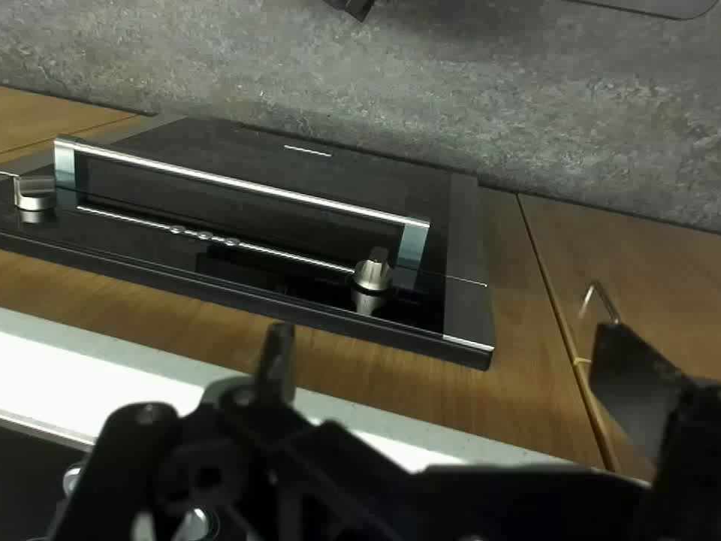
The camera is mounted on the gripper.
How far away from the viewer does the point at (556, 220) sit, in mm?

937 mm

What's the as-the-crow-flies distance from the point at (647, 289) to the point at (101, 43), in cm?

117.1 cm

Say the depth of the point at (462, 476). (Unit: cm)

9.7 cm

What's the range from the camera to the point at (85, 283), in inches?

19.5 in

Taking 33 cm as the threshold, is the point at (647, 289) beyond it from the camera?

yes

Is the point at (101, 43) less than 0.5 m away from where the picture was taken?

no

